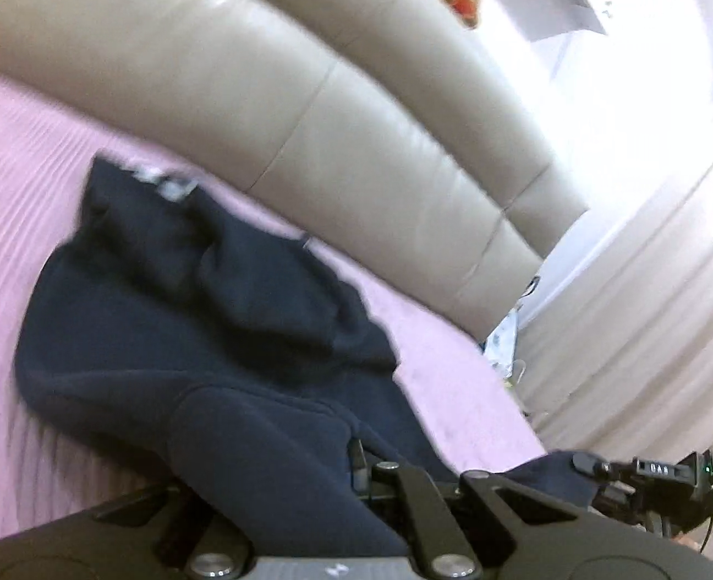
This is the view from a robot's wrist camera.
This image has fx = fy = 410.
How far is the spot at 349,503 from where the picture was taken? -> Around 69 millimetres
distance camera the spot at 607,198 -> Around 1502 millimetres
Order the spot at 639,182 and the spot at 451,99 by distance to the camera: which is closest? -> The spot at 451,99
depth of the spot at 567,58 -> Around 1100 millimetres
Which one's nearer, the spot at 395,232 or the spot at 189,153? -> The spot at 189,153
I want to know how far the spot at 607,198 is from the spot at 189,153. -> Around 1627 millimetres
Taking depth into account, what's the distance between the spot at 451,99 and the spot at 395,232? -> Around 347 millimetres
